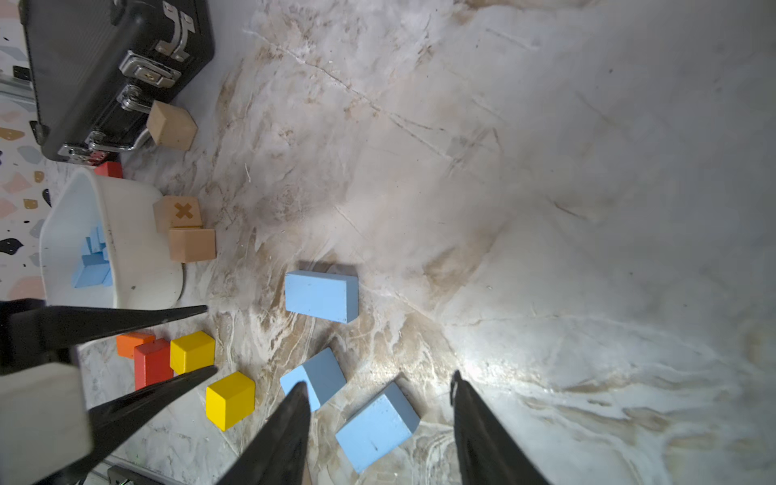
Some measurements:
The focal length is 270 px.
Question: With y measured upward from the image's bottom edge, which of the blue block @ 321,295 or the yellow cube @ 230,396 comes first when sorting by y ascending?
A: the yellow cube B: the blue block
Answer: A

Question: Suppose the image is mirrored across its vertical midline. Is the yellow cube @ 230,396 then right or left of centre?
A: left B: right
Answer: B

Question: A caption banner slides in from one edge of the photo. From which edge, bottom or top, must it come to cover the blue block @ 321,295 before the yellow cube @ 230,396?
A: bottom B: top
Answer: B

